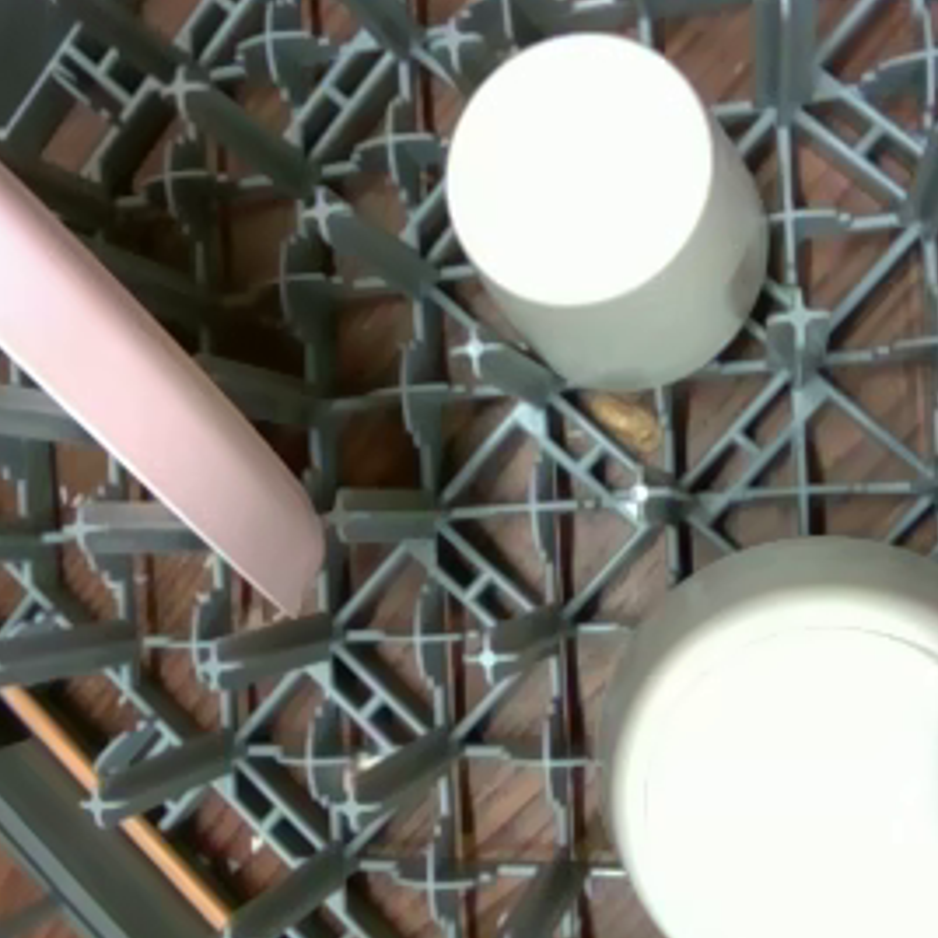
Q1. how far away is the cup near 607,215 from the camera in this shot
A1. 0.238 m

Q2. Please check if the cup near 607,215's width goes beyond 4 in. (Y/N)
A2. N

